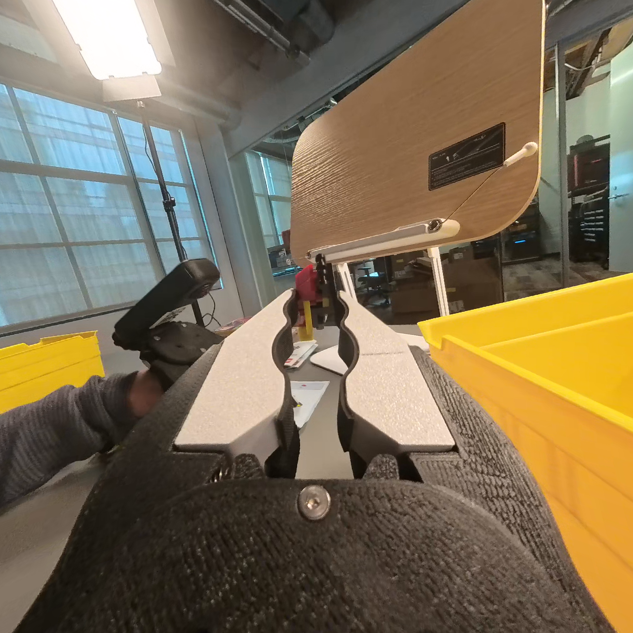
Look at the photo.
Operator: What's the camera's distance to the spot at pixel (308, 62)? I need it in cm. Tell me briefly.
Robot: From the viewpoint of this photo, the spot at pixel (308, 62) is 261.5 centimetres away.
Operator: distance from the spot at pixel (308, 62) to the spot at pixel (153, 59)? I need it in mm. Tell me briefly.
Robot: From the spot at pixel (308, 62) to the spot at pixel (153, 59) it is 2494 millimetres.
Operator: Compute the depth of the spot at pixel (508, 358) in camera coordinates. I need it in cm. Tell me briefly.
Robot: Looking through the camera, the spot at pixel (508, 358) is about 17.7 centimetres away.
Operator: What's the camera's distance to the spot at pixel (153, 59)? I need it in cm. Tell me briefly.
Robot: In camera coordinates, the spot at pixel (153, 59) has a depth of 82.8 centimetres.
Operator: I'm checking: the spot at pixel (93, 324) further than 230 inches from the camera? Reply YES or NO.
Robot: NO
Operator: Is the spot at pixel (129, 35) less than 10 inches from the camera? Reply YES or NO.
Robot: NO
